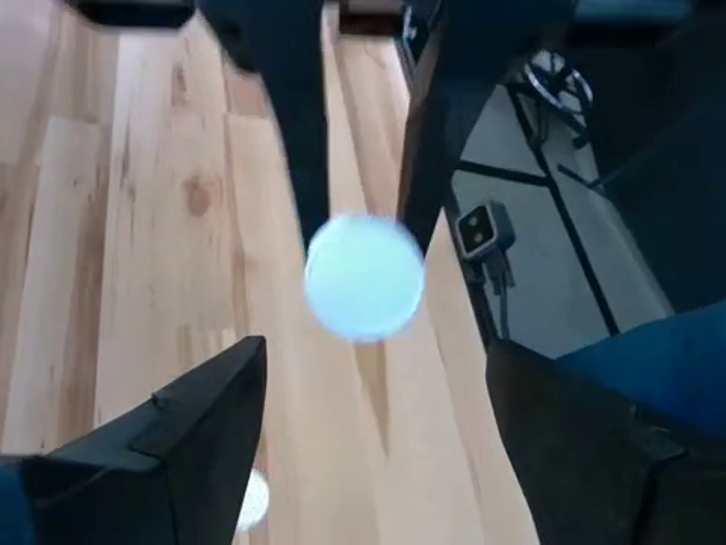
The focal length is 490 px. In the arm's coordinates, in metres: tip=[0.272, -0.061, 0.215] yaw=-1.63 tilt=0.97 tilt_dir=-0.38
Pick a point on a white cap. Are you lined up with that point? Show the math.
White cap: at (363, 265)
Spot straight below the gripper: (195, 495)
Error right in the image ≈ -0.011 m, ignoring height (the point only appears right of the landing spot because of the viewpoint)
Error up in the image ≈ 0.016 m
Image right, in the arm's axes = (cos(yaw), sin(yaw)) = (cos(-1.63), sin(-1.63)) = (-0.059, -0.998)
Image up, in the arm's axes = (-sin(yaw), cos(yaw)) = (0.998, -0.059)
Move = error right × image right + error up × image up = -0.011 × (-0.059, -0.998) + 0.016 × (0.998, -0.059) = (0.017, 0.010) m
New position = tip + move = (0.272, -0.061) + (0.017, 0.010) = (0.289, -0.051) m
Length of the move = √(0.017² + 0.010²) = 0.01972 m
Lined up (within 0.02 m)? 0.01972 < 0.02, so yes
